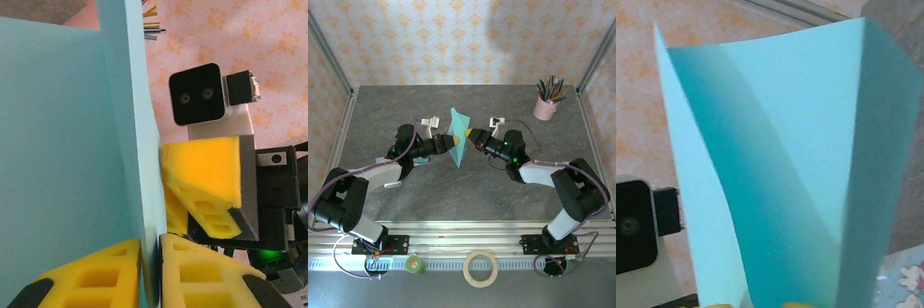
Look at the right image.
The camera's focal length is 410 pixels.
Query: Kindly provide the distance between the folded paper at column 786, row 160 and the point at column 799, row 130. (Unit: cm) Roughly is fine. Answer in JSON.
Result: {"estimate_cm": 1}
Query: Relative to the camera, is the point at column 769, row 32 nearer than the point at column 747, row 102? Answer in JSON.
Result: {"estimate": false}
Query: If I'm looking through this camera, how far away is the point at column 799, row 130 (cm)? Roughly is fine. Answer in JSON.
Result: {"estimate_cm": 12}
Query: Distance of the folded paper at column 786, row 160 from the lens (cm)? Roughly is fine. Answer in JSON.
Result: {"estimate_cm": 11}
Query: Estimate the camera's range to the point at column 629, row 152. (Unit: cm) Roughly is fine. Answer in JSON.
Result: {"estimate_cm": 67}
